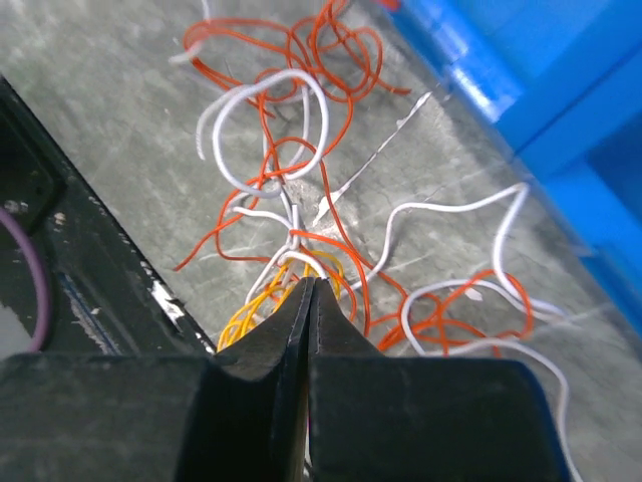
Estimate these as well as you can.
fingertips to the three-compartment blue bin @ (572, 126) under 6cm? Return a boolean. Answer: False
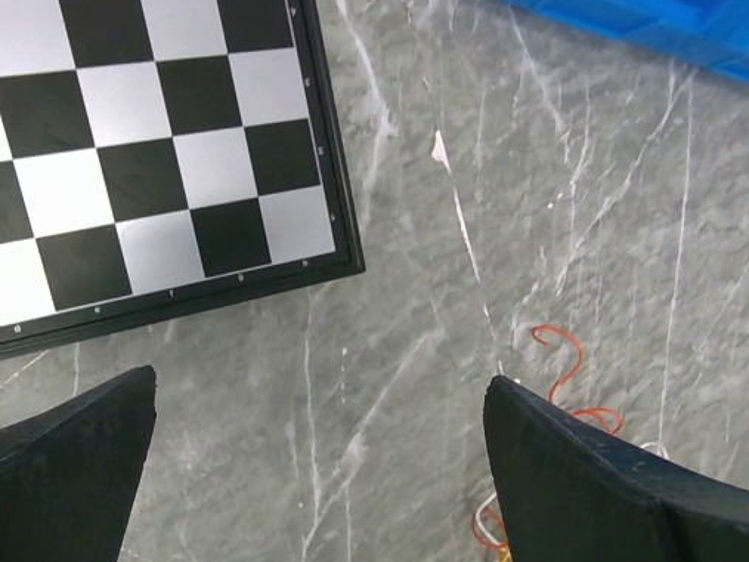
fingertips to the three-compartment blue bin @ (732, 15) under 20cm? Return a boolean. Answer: False
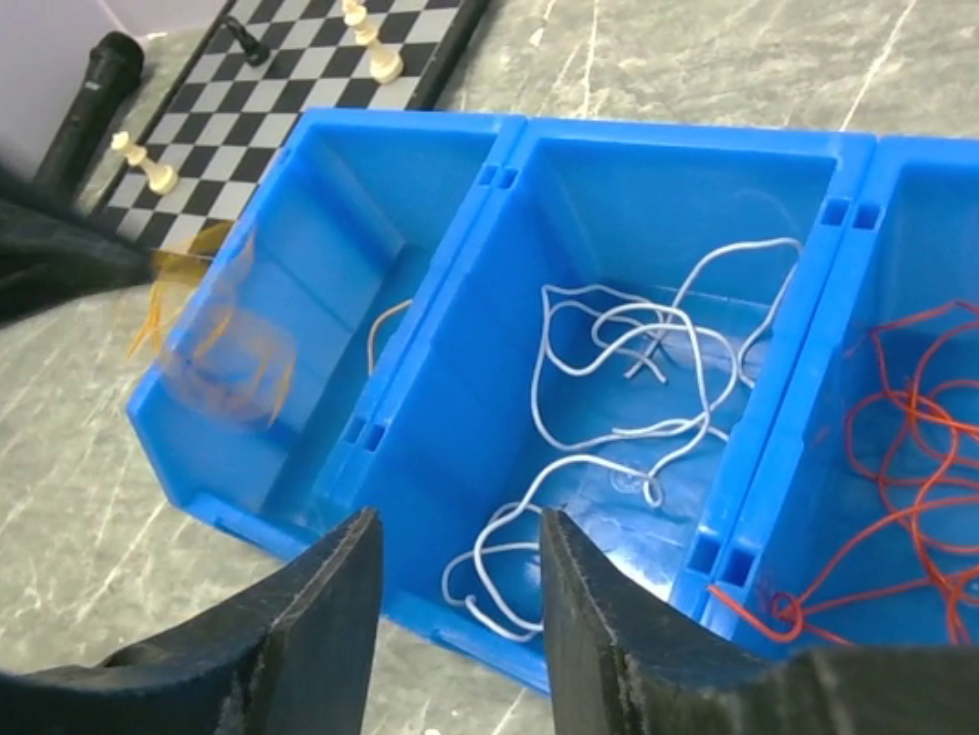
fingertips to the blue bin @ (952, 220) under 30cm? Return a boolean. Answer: True
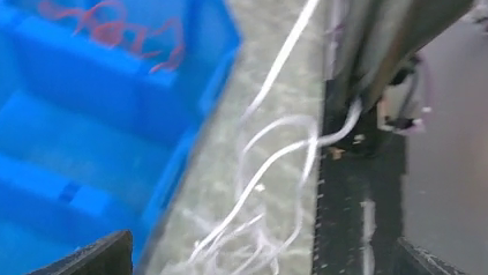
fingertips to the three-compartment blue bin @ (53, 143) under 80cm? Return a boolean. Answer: True
